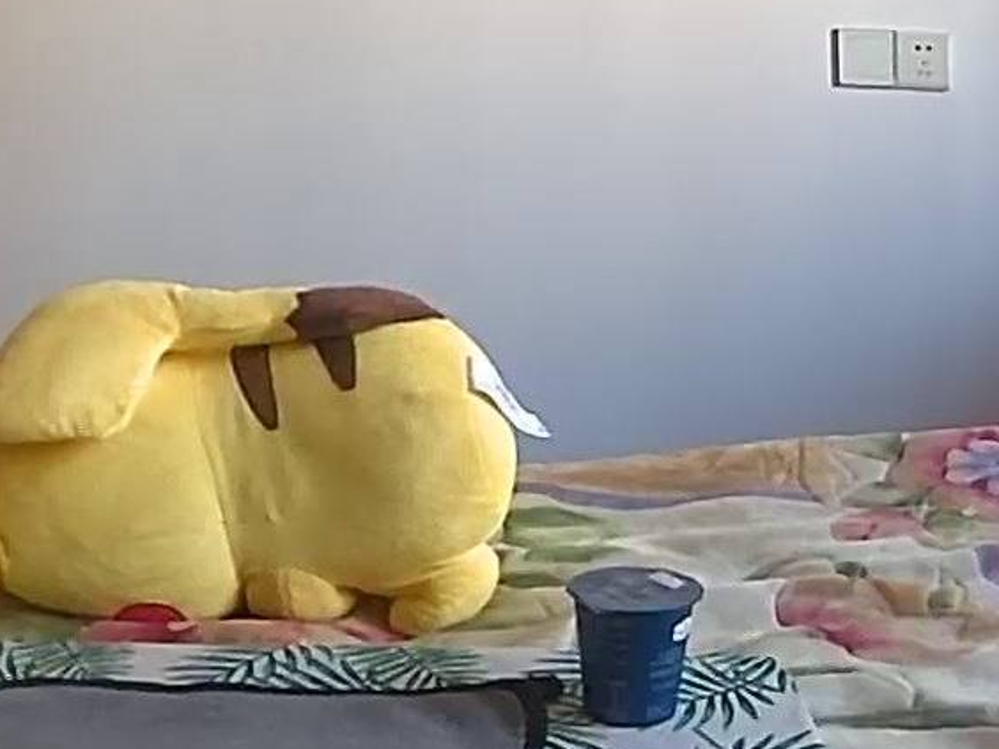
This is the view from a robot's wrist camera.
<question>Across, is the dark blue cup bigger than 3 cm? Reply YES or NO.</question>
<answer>YES</answer>
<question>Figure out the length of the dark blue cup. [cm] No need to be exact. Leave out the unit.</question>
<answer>8</answer>
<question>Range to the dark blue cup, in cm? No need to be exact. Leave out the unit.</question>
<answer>63</answer>
